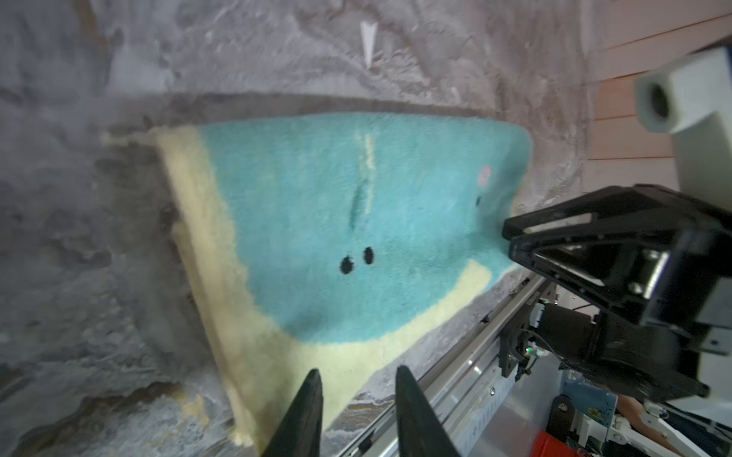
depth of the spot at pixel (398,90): 15 cm
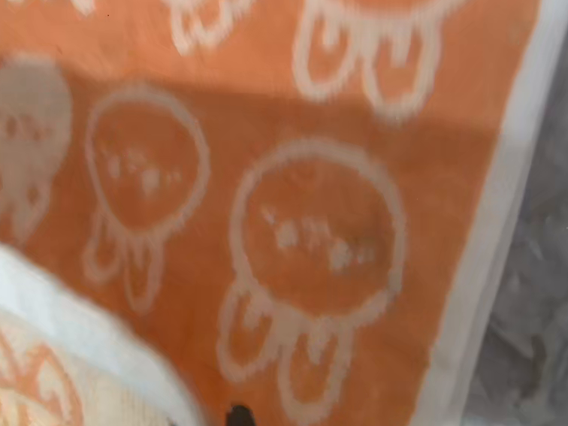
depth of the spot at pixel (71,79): 17 cm
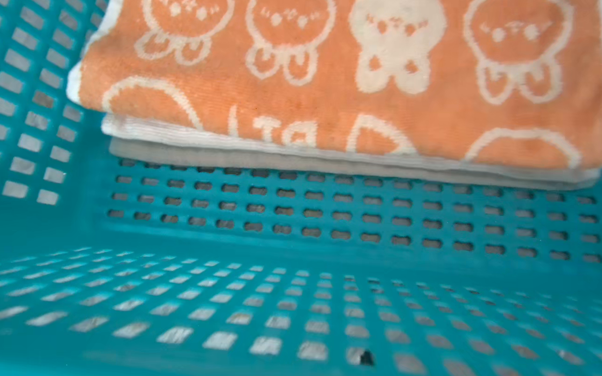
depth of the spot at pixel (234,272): 13 cm
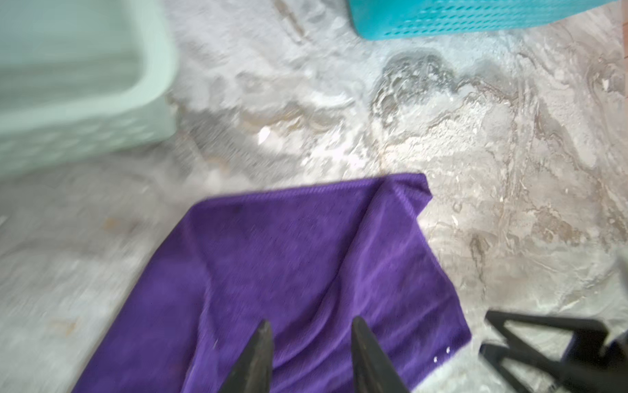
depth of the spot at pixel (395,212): 22 cm
